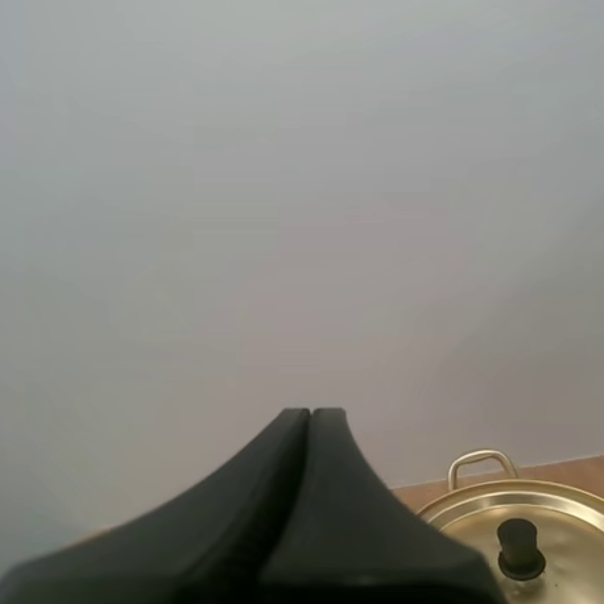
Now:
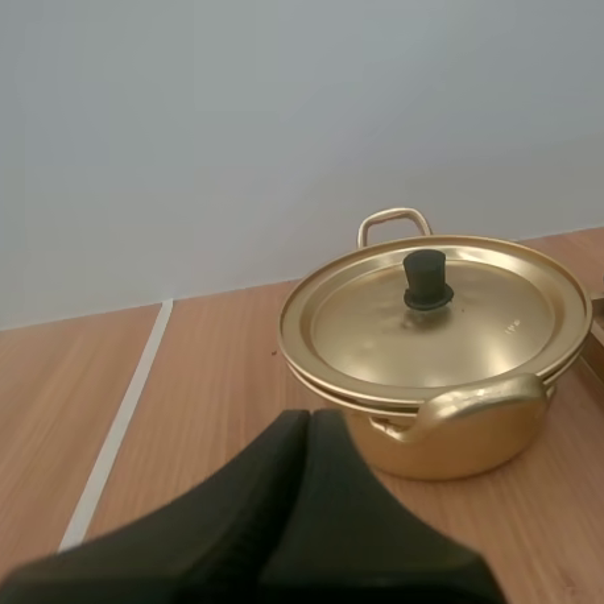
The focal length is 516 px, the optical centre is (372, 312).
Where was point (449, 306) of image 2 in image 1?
[542, 578]
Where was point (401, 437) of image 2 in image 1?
out of view
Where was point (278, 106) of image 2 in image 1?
[375, 345]
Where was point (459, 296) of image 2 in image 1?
[551, 565]
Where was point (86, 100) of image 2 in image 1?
[217, 344]
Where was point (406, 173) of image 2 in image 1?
[488, 397]
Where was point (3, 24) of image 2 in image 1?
[165, 293]
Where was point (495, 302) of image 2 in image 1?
[586, 574]
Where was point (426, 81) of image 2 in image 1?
[505, 323]
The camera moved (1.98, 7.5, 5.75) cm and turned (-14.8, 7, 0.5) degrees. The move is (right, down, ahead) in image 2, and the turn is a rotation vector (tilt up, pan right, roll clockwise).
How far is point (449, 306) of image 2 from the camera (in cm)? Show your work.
Match in image 1: (542, 578)
Lens distortion: small
Corrected for the turn = (542, 578) rotated by (14.8, -7, -0.5) degrees = (464, 420)
Parallax in y = 420 − 306 = 114 px
Pixels from centre = 420 − 312 = 108 px
Depth = (focal length × move down − pixels from centre × move ahead) / parallax = (516 × 7.5 − 108 × 5.75) / 114 = (3870 − 621) / 114 = 3249 / 114 = 28.5 cm
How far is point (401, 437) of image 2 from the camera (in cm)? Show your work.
Match in image 1: out of view, so can't triangulate
Estimated depth ≈ 23.4 cm
